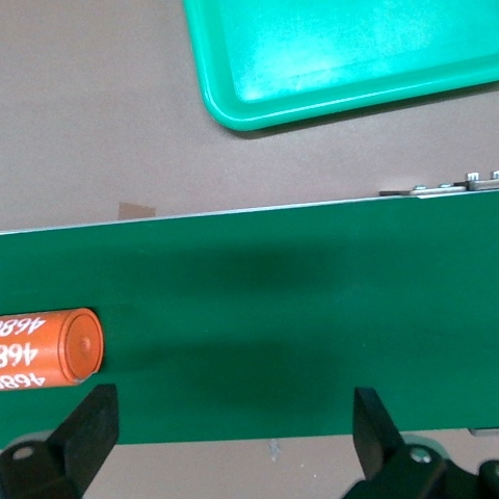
Distance of the orange cylinder @ (45, 348) from the lens, in centimeters?
Answer:
roughly 21.8 cm
What planar nudge makes the fingers point straight at the orange cylinder @ (45, 348), in centimeters?
Answer:
10.9 cm to the left and 0.0 cm up
quick check: the green tray @ (280, 61) left or right of the tool tip
Answer:
right
what is distance of the green tray @ (280, 61) to the camera
Answer in centimeters.
Answer:
roughly 29.0 cm
